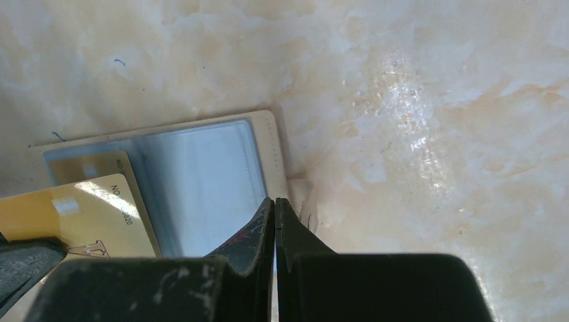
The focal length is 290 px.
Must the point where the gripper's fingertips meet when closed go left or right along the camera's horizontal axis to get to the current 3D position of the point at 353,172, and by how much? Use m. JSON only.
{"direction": "right", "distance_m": 0.042}

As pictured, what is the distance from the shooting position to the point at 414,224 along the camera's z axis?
162 mm

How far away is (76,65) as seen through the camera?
164 millimetres

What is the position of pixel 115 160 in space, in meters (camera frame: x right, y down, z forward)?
(-0.099, -0.001, 0.168)

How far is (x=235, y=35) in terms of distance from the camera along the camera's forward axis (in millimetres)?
146

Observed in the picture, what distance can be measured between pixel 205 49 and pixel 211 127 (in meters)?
0.04

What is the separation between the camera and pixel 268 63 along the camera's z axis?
148mm

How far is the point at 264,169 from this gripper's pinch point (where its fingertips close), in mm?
22

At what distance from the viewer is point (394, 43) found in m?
0.14

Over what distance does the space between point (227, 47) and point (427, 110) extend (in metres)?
0.10

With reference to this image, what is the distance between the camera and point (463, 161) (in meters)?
0.15

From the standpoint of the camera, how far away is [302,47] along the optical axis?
14.3 cm

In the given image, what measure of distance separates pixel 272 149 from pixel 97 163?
10.6 centimetres

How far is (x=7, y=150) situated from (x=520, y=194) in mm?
308

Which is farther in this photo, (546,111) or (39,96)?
(39,96)

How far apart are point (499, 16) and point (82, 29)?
208 millimetres

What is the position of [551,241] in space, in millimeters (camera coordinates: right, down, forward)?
(142, 42, 153)

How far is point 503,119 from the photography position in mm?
139

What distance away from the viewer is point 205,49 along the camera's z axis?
15.0 centimetres

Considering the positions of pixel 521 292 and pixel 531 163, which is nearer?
pixel 531 163

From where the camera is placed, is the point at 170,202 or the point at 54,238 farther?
the point at 170,202

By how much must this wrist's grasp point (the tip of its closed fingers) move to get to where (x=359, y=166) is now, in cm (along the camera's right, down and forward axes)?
(4.4, -1.8, 0.8)

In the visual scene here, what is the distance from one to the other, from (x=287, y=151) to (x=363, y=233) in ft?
0.21

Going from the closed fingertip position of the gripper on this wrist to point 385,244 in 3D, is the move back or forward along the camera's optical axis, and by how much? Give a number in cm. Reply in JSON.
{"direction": "forward", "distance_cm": 2.0}

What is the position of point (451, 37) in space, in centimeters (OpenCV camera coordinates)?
(7.6, -5.8, 13.2)
